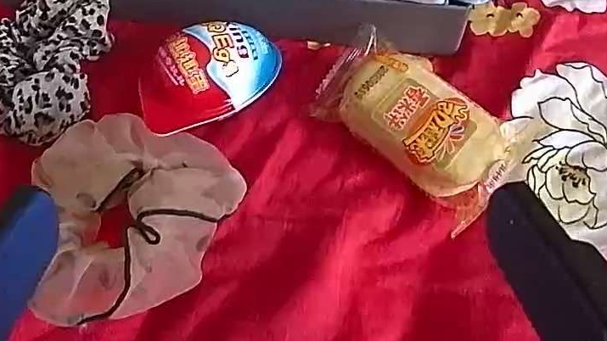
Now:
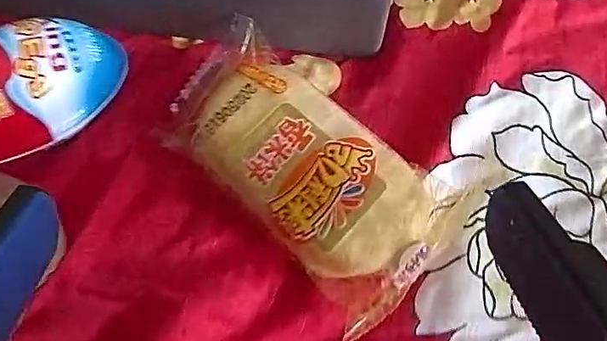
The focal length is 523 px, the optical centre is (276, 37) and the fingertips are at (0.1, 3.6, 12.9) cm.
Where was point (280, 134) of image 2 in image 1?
[407, 96]
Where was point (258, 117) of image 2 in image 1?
[391, 86]
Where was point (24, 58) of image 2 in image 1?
[218, 48]
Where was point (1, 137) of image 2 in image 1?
[196, 106]
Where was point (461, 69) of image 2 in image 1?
[514, 62]
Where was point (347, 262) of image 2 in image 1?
[455, 176]
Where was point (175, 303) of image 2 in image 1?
[335, 218]
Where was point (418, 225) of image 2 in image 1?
[498, 151]
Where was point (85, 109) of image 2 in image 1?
[255, 89]
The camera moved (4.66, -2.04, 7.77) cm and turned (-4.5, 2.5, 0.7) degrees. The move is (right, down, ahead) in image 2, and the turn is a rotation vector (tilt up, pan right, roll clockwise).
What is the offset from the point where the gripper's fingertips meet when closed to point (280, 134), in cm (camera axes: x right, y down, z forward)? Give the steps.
In image 1: (407, 96)
Lens distortion: small
With the camera's turn undone = (407, 96) rotated by (4.5, -2.5, -0.7) degrees = (383, 53)
Shift in x = 383 - 280 = 103 px
Pixels from centre = 383 - 276 = 107 px
Depth = (focal length * move right - pixels from centre * move ahead) / shift = (523 * 4.66 - 107 * 7.77) / 103 = (2437.18 - 831.39) / 103 = 1605.79 / 103 = 15.6 cm
Right of the camera = (x - centre x) * depth / focal length = (280 - 276) * 15.6 / 523 = 0.1 cm
Down from the camera = (y - centre y) * depth / focal length = (134 - 37) * 15.6 / 523 = 2.9 cm
From the fingertips = (right, down, depth) - fingertips = (0.1, 2.9, 15.6) - (0.1, 3.6, 12.9) = (0.0, -0.7, 2.7) cm
Between the fingers? no
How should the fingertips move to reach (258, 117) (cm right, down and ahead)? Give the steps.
In image 1: (391, 86)
Lens distortion: small
With the camera's turn undone = (391, 86) rotated by (4.5, -2.5, -0.7) degrees = (367, 43)
Shift in x = 367 - 258 = 109 px
Pixels from centre = 367 - 276 = 91 px
Depth = (focal length * move right - pixels from centre * move ahead) / shift = (523 * 4.66 - 91 * 7.77) / 109 = (2437.18 - 707.07) / 109 = 1730.11 / 109 = 15.9 cm
Right of the camera = (x - centre x) * depth / focal length = (258 - 276) * 15.9 / 523 = -0.5 cm
Down from the camera = (y - centre y) * depth / focal length = (117 - 37) * 15.9 / 523 = 2.4 cm
From the fingertips = (right, down, depth) - fingertips = (-0.5, 2.4, 15.9) - (0.1, 3.6, 12.9) = (-0.6, -1.2, 3.0) cm
Between the fingers? no
